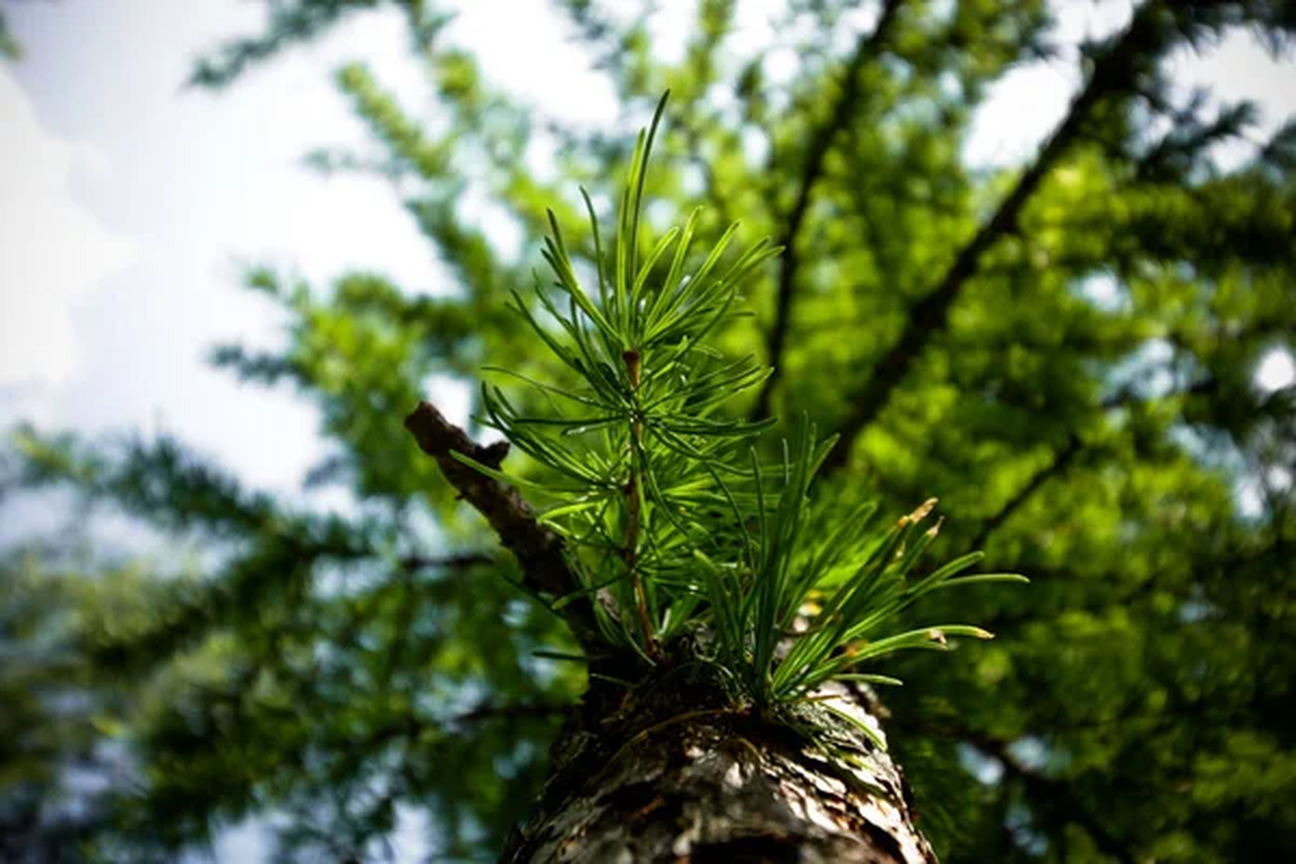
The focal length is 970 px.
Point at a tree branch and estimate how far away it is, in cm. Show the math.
Pixel: (504, 513)
Edges: (420, 402), (597, 631)
Span in pixels = √((597 - 420)² + (631 - 402)²) = 289 px
Real span ≈ 5.7 cm
Distance = focal length × real span / span in pixels = 970 × 5.7 / 289 = 19.1 cm
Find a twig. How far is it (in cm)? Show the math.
Pixel: (636, 513)
Edges: (629, 351), (649, 655)
Span in pixels = √((649 - 629)² + (655 - 351)²) = 305 px
Real span ≈ 5.5 cm
Distance = focal length × real span / span in pixels = 970 × 5.5 / 305 = 17.5 cm
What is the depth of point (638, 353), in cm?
17.6
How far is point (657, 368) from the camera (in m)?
0.181
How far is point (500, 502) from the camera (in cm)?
19.0
